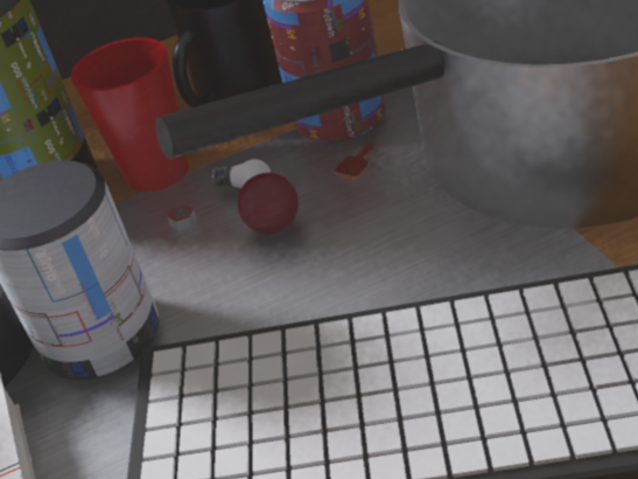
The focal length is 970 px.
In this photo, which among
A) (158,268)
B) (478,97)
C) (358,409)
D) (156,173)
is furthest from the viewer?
(156,173)

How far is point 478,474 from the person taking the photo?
0.452 meters

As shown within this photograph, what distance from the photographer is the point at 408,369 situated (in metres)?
0.504

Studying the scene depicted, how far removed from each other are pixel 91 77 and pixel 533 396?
381mm

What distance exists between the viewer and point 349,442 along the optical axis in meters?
0.476

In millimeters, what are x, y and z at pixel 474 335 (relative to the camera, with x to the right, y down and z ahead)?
(82, 51, 513)

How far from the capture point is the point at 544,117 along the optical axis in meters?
0.536

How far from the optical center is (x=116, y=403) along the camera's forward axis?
1.793 ft

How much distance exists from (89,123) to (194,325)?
274 mm

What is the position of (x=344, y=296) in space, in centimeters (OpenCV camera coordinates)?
(1.5, 3.4, 57.8)

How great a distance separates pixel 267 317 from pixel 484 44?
27.5 cm

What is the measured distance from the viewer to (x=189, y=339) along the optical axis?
0.575 metres

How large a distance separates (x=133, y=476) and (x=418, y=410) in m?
0.147

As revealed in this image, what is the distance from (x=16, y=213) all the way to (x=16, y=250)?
26mm

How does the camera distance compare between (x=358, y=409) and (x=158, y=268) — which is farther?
(x=158, y=268)

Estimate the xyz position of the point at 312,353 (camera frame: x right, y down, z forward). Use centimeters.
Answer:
(-0.4, 6.2, 52.5)

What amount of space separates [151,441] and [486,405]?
0.172m

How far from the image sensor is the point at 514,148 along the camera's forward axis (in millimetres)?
559

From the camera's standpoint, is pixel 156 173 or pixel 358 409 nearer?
pixel 358 409

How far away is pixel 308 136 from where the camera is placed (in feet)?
2.295

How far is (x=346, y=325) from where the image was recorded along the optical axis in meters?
0.536

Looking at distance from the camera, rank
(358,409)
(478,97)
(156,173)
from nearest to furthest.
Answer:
(358,409), (478,97), (156,173)
